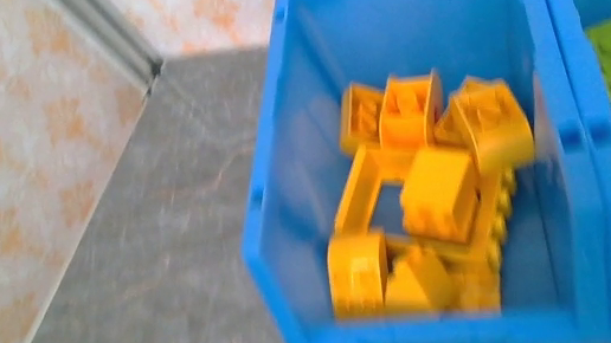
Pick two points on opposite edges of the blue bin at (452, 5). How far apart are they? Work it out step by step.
True span ≈ 15.2 cm
Edge pixels: (255, 158), (585, 140)
Span in pixels = √((585 − 255)² + (158 − 140)²) = 330 px
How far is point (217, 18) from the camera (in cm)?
49.0
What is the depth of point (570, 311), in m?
0.201
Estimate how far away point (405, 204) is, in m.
0.269
